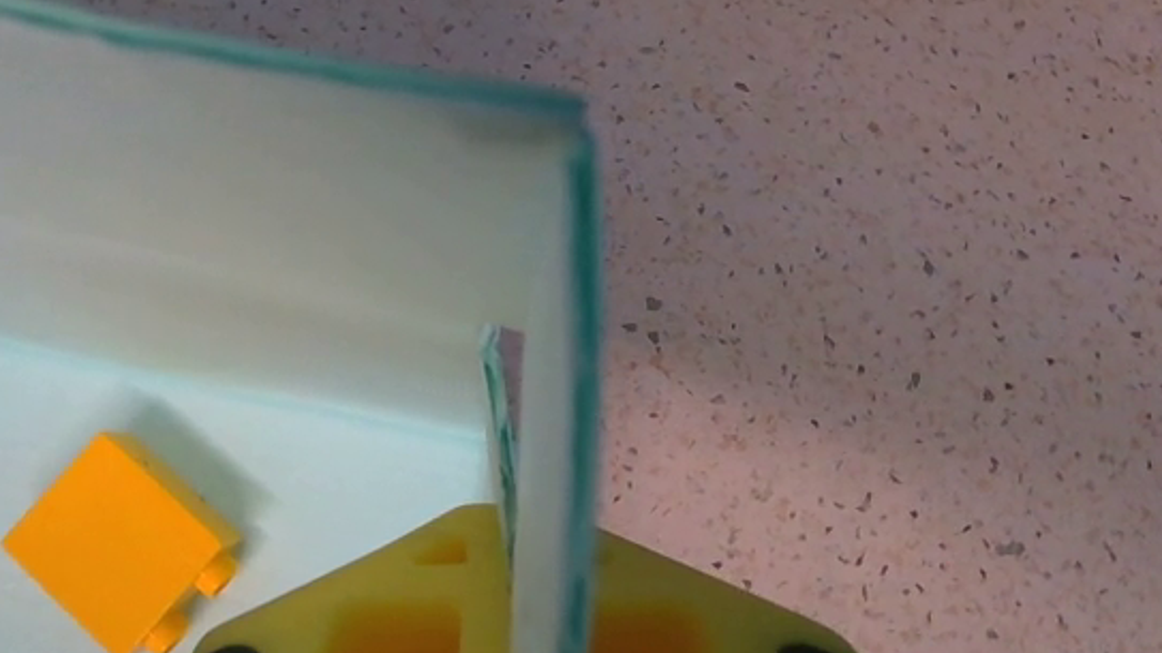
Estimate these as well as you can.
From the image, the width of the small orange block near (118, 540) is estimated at 0.039 metres.
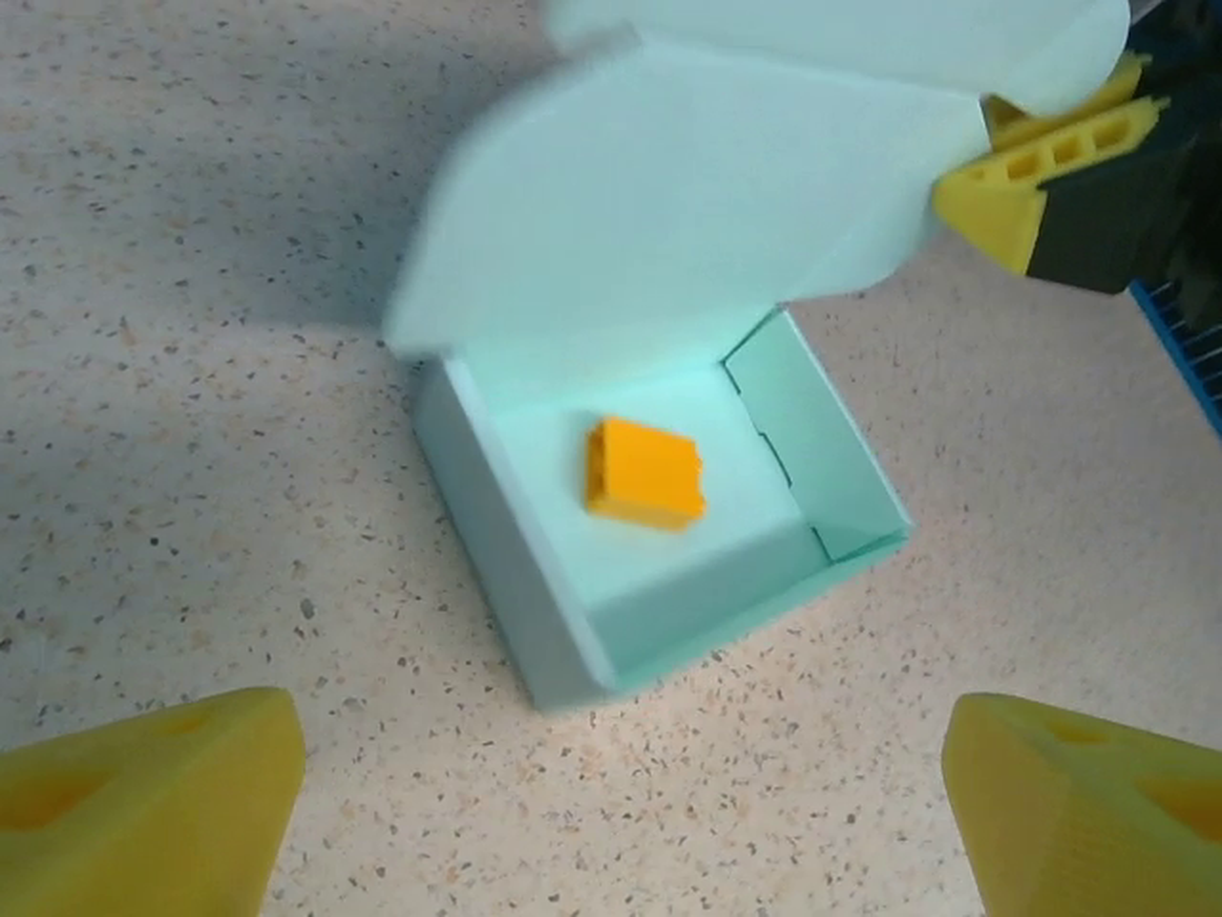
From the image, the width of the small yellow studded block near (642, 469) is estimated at 0.041 metres.
